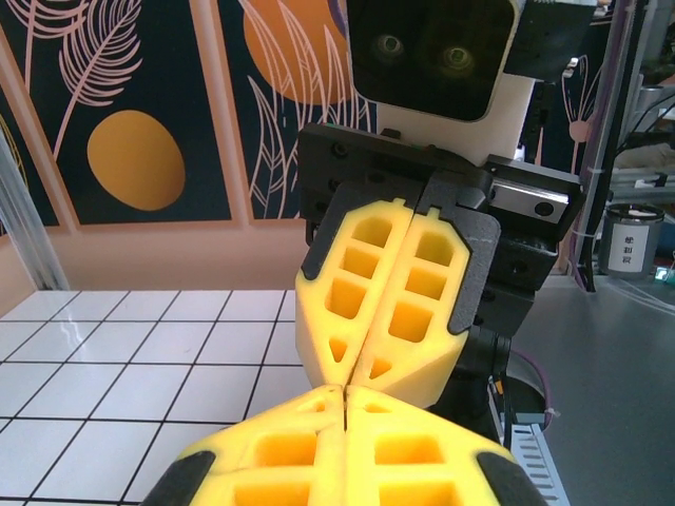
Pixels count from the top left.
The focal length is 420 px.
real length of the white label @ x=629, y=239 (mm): 77
